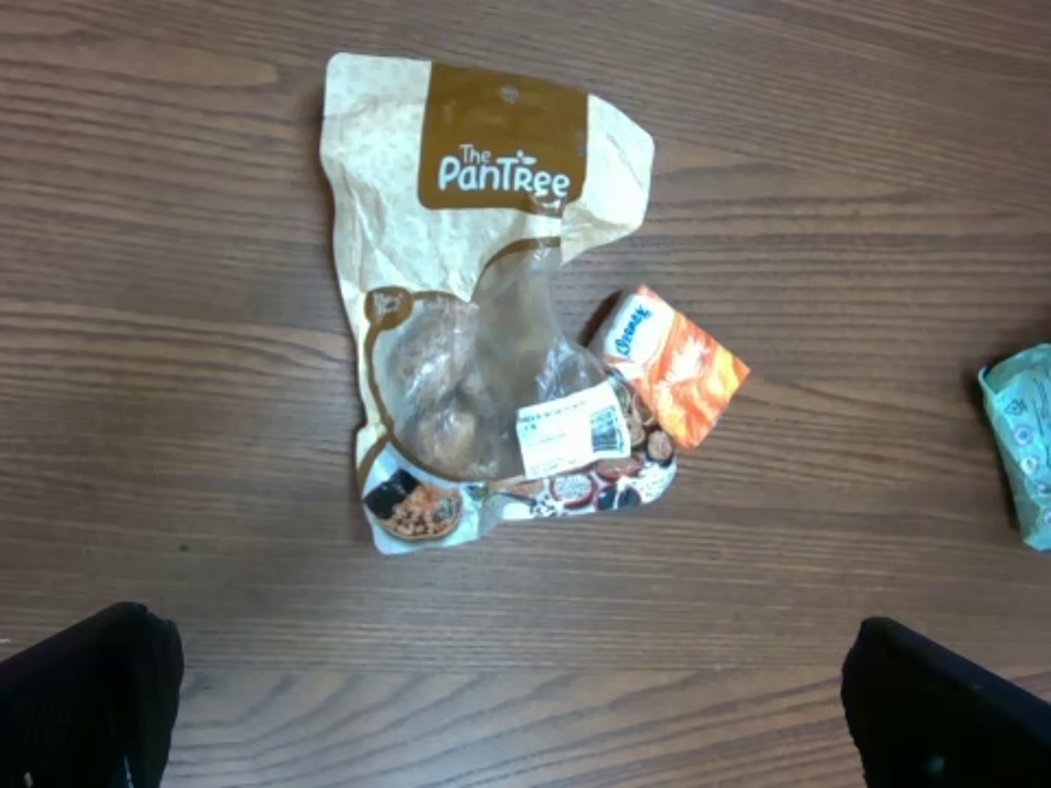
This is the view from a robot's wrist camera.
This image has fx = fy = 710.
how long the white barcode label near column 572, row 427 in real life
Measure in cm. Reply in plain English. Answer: Somewhere around 4.6 cm.
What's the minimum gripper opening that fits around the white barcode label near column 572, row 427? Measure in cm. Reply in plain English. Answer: About 3.1 cm, judging by the image.
